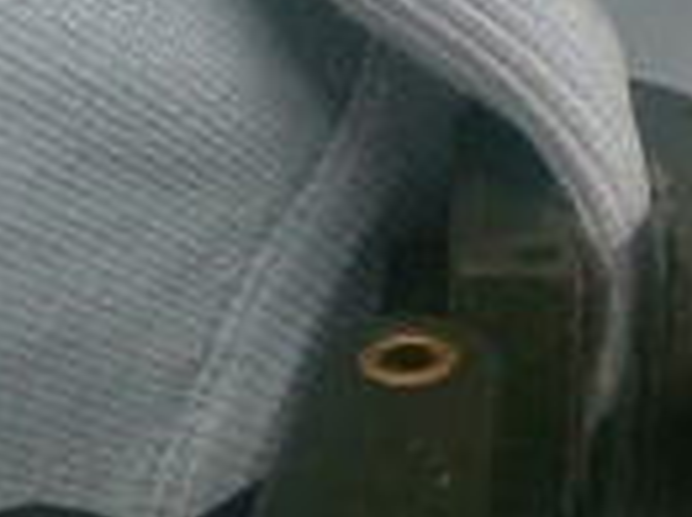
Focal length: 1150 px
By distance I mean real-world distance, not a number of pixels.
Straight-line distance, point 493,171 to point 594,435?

2.3 cm.

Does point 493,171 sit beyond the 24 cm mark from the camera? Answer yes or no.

No.

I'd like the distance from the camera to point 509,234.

8.7 cm.

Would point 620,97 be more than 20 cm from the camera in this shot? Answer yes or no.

No.

